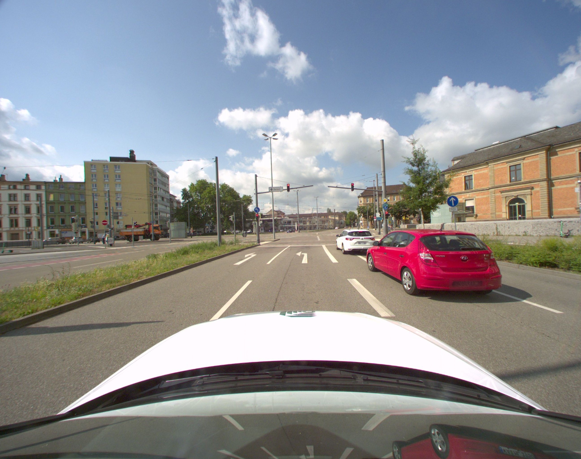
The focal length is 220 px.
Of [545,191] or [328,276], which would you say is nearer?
[328,276]

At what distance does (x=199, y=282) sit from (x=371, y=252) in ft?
18.1

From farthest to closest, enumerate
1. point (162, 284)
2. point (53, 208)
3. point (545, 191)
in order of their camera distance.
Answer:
point (53, 208) → point (545, 191) → point (162, 284)

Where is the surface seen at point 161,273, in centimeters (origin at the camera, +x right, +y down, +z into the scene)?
(-434, 145, 711)

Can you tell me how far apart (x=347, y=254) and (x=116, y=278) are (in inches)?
393

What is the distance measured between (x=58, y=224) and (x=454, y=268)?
88941 millimetres

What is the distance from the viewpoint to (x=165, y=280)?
654 cm

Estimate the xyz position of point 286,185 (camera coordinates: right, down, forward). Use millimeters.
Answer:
(-808, -4460, 22862)

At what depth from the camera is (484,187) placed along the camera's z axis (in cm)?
3553

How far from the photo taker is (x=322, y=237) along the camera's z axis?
33047mm

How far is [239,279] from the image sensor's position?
6649 millimetres

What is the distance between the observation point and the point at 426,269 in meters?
4.42

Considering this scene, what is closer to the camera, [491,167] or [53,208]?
[491,167]

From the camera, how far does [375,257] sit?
6980 millimetres

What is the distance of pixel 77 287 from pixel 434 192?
59.1 feet

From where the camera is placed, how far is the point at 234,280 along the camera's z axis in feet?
21.3

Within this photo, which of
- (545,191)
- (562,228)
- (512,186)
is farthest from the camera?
(512,186)

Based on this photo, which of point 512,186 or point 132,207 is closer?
point 512,186

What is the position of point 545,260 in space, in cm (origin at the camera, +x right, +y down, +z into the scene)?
(820, 106, 712)

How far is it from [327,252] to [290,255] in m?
2.81

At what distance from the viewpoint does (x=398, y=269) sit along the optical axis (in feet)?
17.9

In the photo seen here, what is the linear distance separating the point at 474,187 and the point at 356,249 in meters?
37.6

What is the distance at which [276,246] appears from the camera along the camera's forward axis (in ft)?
62.4
